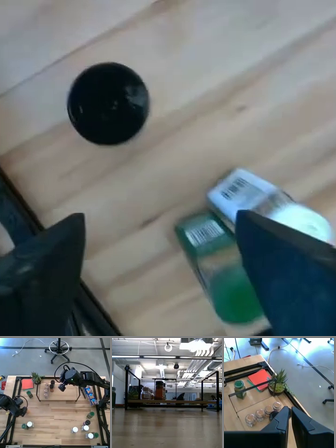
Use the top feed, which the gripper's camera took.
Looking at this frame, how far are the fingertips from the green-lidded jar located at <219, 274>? Approx. 12.8 cm.
